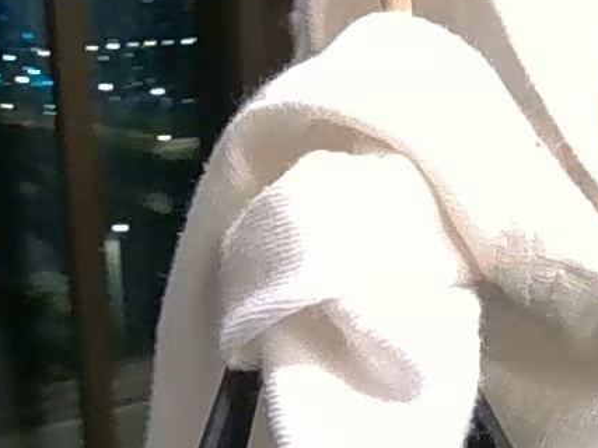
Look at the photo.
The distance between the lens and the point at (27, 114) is 0.58 m.
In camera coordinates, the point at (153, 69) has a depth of 0.62 m.
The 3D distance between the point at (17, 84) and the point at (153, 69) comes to 0.09 m.
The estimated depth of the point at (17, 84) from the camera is 0.57 m.
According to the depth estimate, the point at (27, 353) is 0.61 m from the camera.
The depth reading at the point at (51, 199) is 0.60 m.
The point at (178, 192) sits 0.65 m from the camera.
